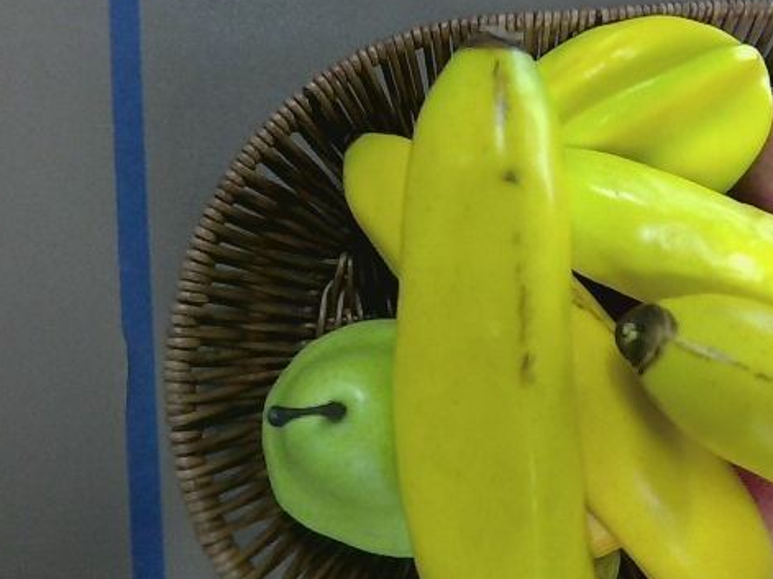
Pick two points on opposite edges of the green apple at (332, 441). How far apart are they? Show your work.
Real size ≈ 5.7 cm
Edge pixels: (325, 334), (340, 540)
Size in pixels = √((340 − 325)² + (540 − 334)²) = 207 px
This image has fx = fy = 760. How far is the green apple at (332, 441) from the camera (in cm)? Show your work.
Depth = focal length × real size / size in pixels = 760 × 5.7 / 207 = 20.9 cm
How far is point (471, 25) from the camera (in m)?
0.253
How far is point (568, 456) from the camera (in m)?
0.168
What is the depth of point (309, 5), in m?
0.278
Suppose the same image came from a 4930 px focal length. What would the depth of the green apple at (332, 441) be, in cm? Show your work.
Depth = focal length × real size / size in pixels = 4930 × 5.7 / 207 = 135.8 cm
